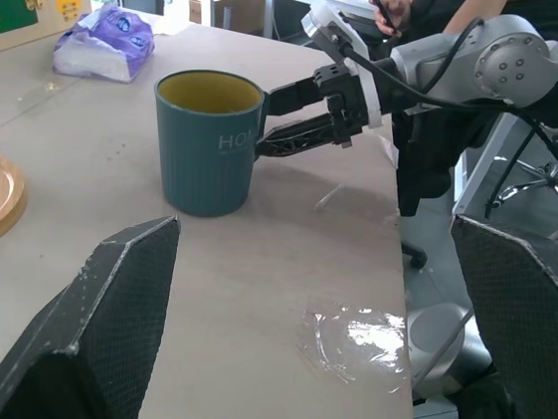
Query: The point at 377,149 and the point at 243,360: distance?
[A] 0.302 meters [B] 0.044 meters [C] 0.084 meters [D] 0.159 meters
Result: A
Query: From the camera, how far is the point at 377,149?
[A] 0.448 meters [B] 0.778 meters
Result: A
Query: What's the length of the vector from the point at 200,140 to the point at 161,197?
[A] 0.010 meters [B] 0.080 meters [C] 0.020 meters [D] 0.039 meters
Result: B
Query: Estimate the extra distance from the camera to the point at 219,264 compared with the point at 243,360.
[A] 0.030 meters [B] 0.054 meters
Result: B
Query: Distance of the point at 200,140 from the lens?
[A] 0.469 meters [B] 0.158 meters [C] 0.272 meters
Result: C
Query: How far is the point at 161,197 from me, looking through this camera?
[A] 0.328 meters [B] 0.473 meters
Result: A
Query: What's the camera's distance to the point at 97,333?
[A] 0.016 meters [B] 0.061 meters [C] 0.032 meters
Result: B
